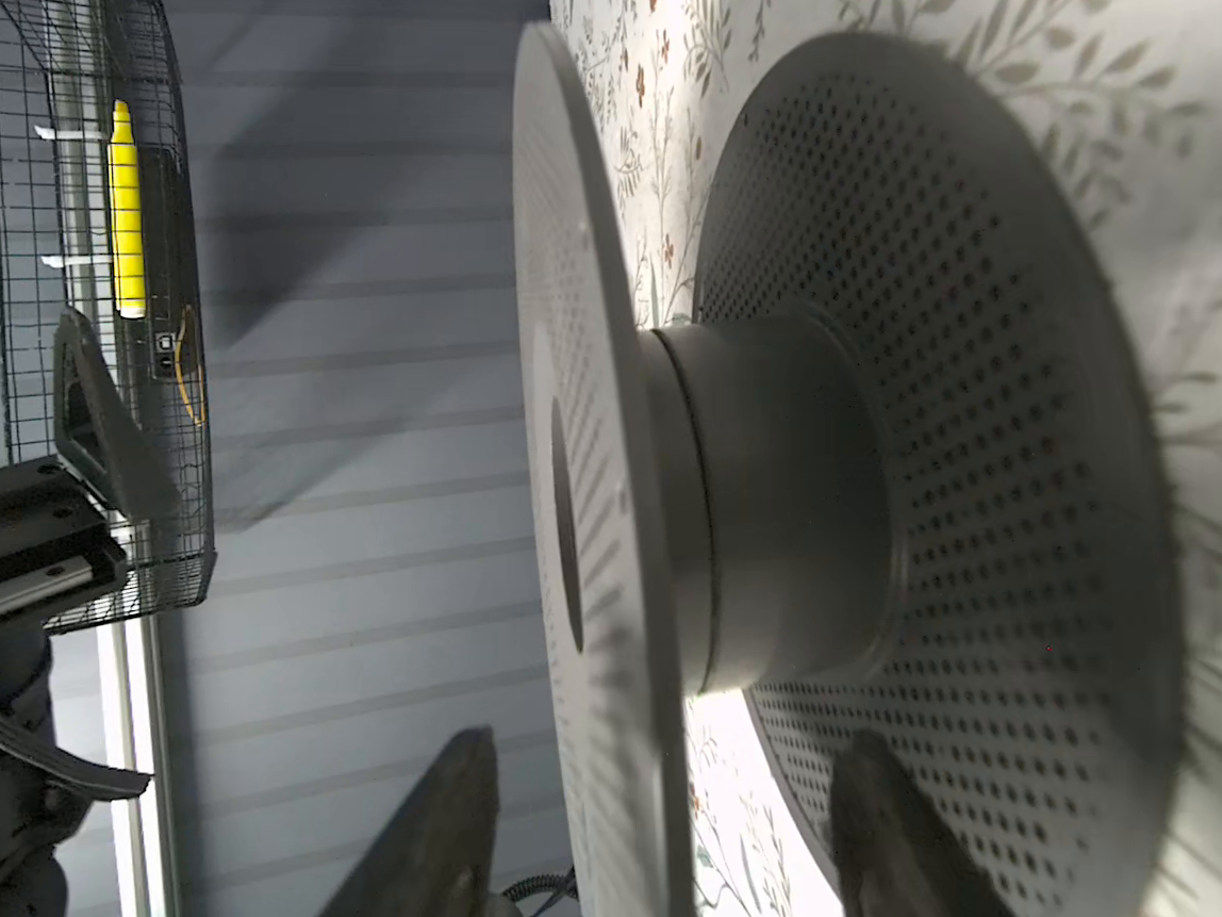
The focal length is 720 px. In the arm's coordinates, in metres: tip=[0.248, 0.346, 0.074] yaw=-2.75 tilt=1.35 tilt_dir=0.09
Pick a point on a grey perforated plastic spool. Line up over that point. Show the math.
Grey perforated plastic spool: at (984, 256)
Going straight down, the gripper lands at: (1042, 700)
Error right in the image ≈ -0.016 m
Error up in the image ≈ 0.062 m
Image right, in the arm's axes = (cos(yaw), sin(yaw)) = (cos(-2.75), sin(-2.75)) = (-0.924, -0.382)
Image up, in the arm's axes = (-sin(yaw), cos(yaw)) = (0.382, -0.924)
Move = error right · image right + error up · image up = -0.016 · (-0.924, -0.382) + 0.062 · (0.382, -0.924) = (0.038, -0.051) m
New position = tip + move = (0.248, 0.346) + (0.038, -0.051) = (0.286, 0.295) m
Length of the move = √(0.038² + (-0.051)²) = 0.064 m
Lined up to begin with (within 0.02 m)? 0.064 ≥ 0.02, so no
